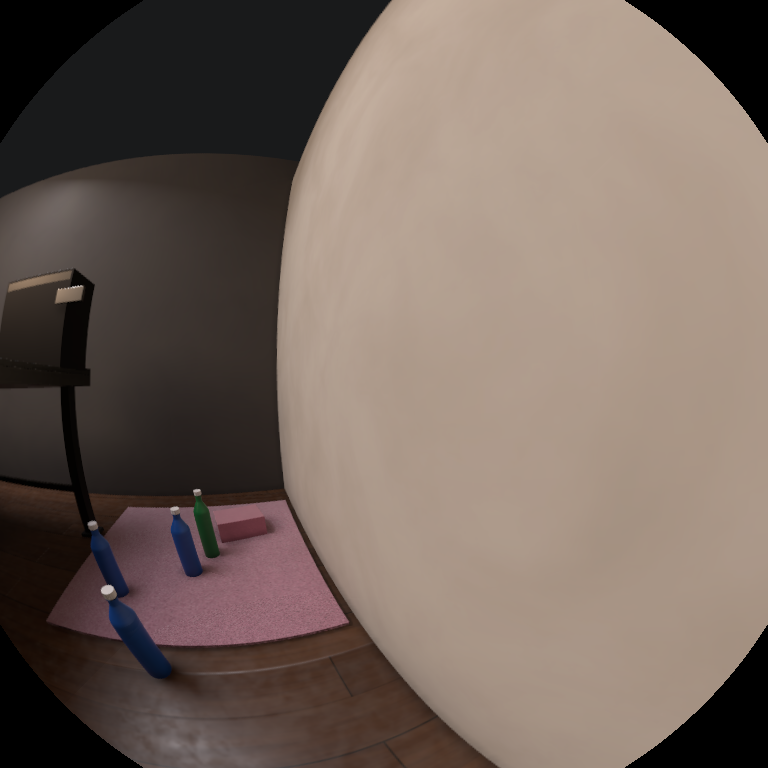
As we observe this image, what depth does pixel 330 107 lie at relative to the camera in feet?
2.710

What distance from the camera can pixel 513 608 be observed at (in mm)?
184

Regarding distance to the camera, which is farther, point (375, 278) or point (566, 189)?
point (375, 278)

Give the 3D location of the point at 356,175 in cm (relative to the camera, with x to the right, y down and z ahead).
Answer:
(-6.4, -48.4, 50.3)

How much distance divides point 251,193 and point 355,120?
148.1 cm

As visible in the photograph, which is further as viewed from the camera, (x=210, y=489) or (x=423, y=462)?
(x=210, y=489)

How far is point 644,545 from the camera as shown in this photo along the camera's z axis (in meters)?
0.098

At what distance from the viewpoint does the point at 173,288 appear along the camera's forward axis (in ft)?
4.260

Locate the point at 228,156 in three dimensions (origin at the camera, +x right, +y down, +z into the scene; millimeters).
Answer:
(-1235, -1807, 1377)

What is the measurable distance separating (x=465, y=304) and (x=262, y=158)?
2398 millimetres

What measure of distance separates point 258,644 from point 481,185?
100.5 centimetres

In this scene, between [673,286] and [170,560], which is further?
[170,560]

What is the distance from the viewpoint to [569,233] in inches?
5.89

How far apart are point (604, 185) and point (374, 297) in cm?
36.2

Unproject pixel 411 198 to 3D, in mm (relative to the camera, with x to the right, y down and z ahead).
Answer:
(39, -264, 325)

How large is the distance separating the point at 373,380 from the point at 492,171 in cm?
34.0

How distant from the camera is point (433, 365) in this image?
1.001 ft

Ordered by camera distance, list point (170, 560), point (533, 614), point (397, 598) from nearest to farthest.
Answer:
point (533, 614)
point (397, 598)
point (170, 560)

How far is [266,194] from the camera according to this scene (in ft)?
5.135

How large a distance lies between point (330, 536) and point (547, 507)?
71.6cm

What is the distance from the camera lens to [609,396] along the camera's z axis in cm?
13.7

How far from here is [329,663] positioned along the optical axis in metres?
0.402

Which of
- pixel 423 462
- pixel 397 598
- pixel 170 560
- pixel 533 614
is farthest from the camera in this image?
pixel 170 560
